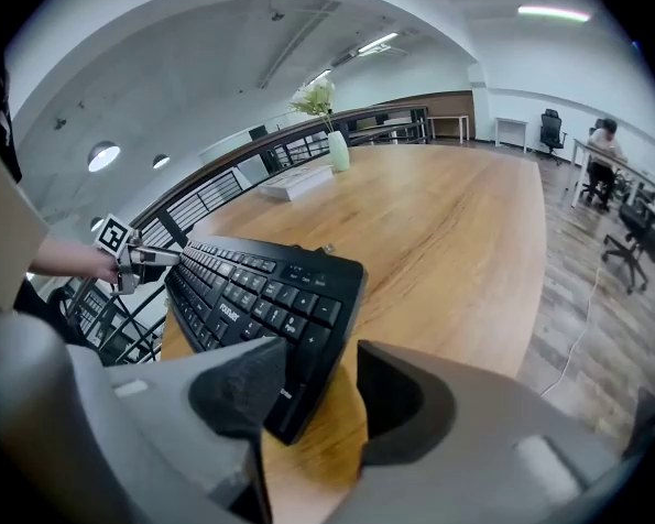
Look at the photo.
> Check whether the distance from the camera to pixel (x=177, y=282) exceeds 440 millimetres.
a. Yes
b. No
b. No
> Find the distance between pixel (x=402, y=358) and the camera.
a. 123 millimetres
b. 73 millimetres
b. 73 millimetres
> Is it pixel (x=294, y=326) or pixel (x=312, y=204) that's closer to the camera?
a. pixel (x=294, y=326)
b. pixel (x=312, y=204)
a. pixel (x=294, y=326)
